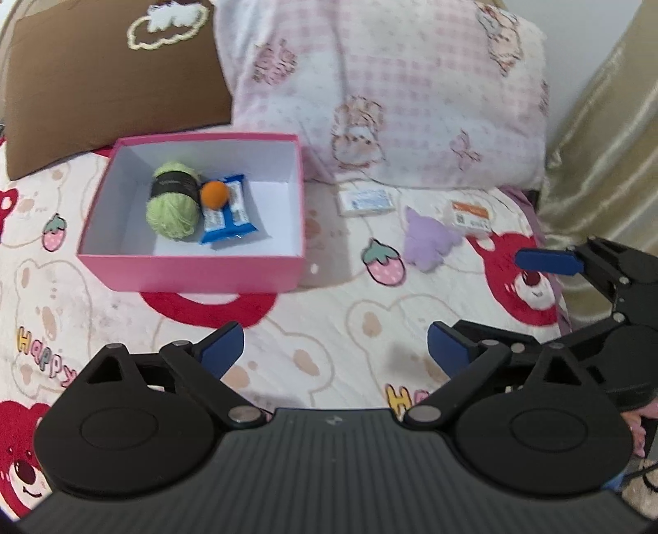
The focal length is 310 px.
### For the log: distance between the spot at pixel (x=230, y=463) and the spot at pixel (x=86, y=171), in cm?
They're about 64.4 cm apart.

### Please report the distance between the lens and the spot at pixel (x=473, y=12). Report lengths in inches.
I'd estimate 14.2 in.

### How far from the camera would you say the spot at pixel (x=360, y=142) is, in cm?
Looks like 47.1 cm.

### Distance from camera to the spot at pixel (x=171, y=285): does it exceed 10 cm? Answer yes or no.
yes

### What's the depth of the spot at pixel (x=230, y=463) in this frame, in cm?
Looks like 4.4 cm.

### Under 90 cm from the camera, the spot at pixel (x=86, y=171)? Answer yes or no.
yes

